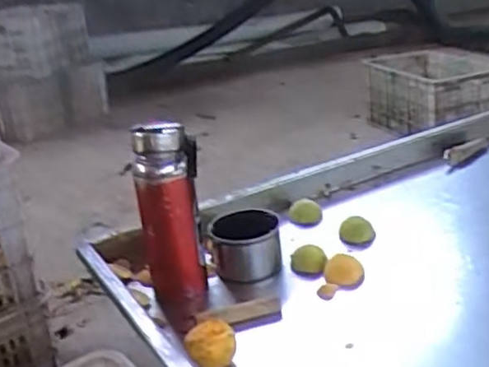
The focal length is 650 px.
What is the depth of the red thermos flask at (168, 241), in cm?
90.3
